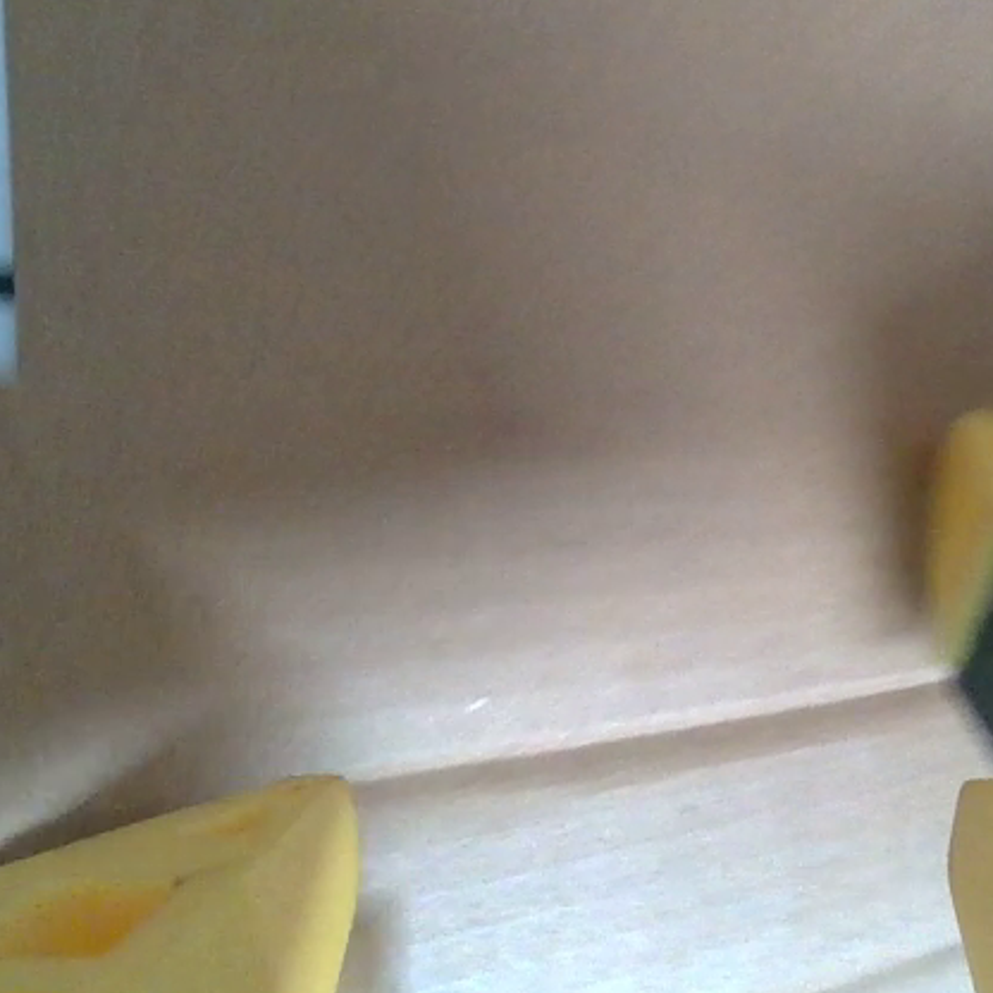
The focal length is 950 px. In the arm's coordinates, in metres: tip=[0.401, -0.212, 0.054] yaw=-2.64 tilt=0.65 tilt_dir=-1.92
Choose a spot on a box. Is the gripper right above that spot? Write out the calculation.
Box: pixel (597, 726)
Going straight down, the gripper lands at: (502, 715)
Offset right in the picture ≈ 0.014 m
Offset up in the picture ≈ -0.003 m
Picture right, in the arm's axes = (cos(yaw), sin(yaw)) = (cos(-2.64), sin(-2.64)) = (-0.877, -0.481)
Picture up, in the arm's axes = (-sin(yaw), cos(yaw)) = (0.481, -0.877)
Move = offset right × picture right + offset up × picture up = 0.014 × (-0.877, -0.481) + (-0.003) × (0.481, -0.877) = (-0.014, -0.004) m
Target = tip + move = (0.401, -0.212) + (-0.014, -0.004) = (0.387, -0.216) m
Length of the move = √((-0.014)² + (-0.004)²) = 0.015 m
Lined up (within 0.02 m)? 0.015 < 0.02, so yes
